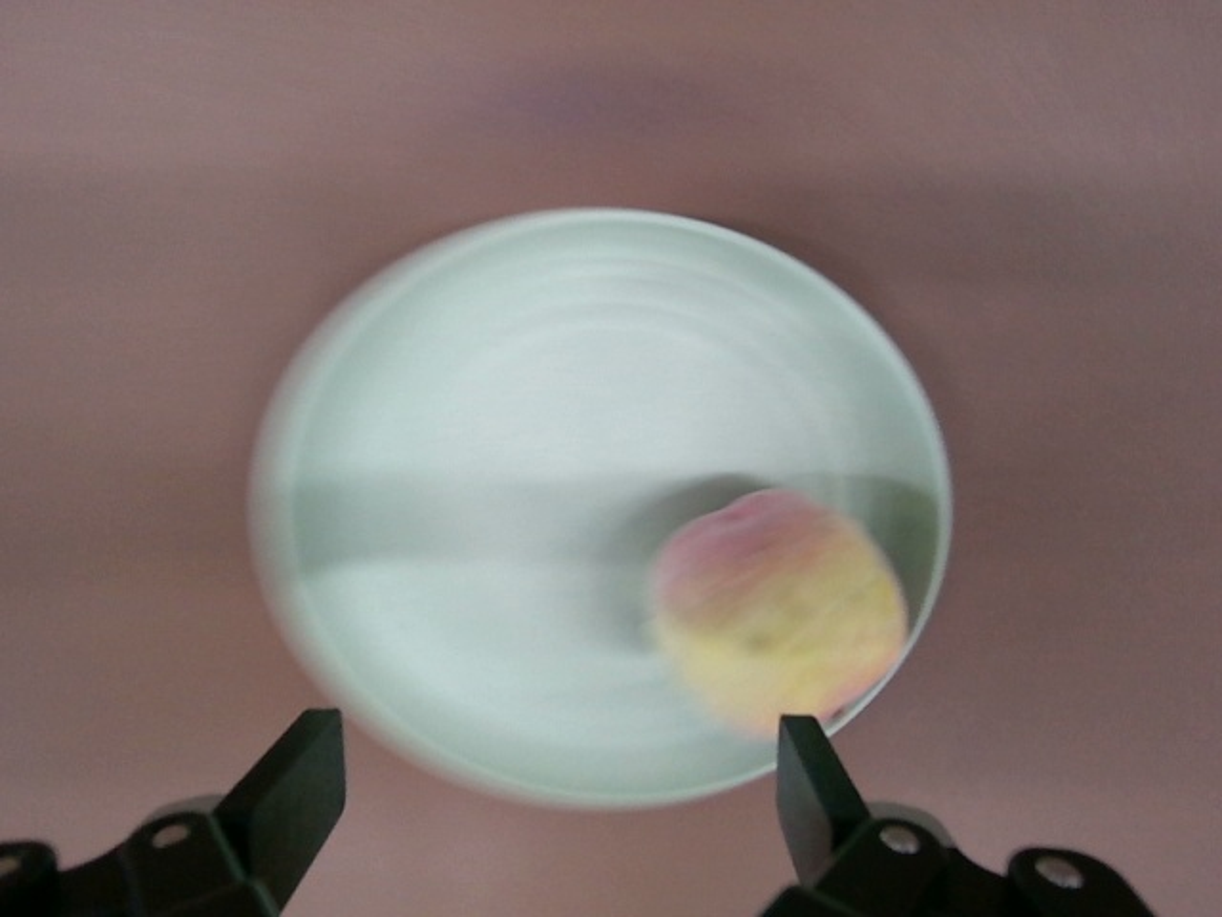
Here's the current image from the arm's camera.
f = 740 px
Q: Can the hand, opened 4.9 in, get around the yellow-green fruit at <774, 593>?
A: Yes.
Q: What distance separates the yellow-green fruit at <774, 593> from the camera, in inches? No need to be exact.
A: 8 in.
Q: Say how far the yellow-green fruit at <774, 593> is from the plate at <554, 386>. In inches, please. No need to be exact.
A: 4 in.
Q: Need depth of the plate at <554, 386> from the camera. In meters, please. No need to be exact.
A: 0.25 m.
